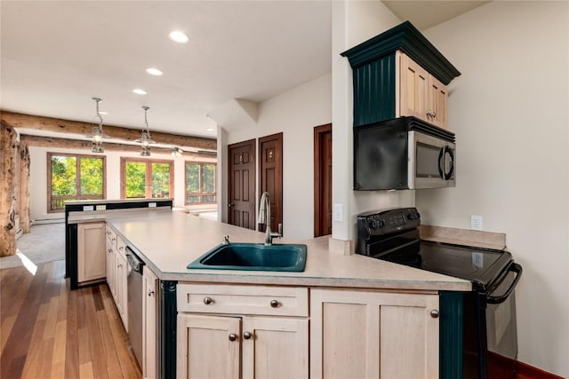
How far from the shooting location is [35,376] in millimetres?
1789

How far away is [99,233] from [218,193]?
1871 millimetres

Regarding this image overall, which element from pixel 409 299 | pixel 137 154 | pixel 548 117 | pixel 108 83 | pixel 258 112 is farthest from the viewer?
pixel 137 154

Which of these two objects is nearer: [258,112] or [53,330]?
[53,330]

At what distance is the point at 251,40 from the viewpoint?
7.68 feet

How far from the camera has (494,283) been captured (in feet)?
4.14

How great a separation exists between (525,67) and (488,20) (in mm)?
453

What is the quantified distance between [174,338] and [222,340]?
239 millimetres

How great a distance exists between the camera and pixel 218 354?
4.21ft

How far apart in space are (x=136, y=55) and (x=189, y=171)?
8.76 meters

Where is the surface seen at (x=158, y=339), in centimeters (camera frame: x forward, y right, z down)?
(137, -64, 77)

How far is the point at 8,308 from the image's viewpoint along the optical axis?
276cm

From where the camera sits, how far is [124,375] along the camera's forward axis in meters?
1.81

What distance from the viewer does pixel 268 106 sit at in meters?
3.92

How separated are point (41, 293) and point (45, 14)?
9.78 feet

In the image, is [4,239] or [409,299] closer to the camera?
[409,299]

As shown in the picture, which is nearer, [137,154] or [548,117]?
[548,117]

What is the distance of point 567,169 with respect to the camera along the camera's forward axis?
1.63 metres

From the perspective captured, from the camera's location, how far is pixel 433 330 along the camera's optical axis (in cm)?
117

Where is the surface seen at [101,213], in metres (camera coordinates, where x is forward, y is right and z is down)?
(3.70, -2.53, 0.33)

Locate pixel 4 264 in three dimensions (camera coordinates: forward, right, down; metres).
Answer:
(4.14, -4.35, 1.17)

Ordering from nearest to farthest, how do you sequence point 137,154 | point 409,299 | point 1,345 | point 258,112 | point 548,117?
point 409,299
point 548,117
point 1,345
point 258,112
point 137,154

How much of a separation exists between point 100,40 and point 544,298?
389 cm
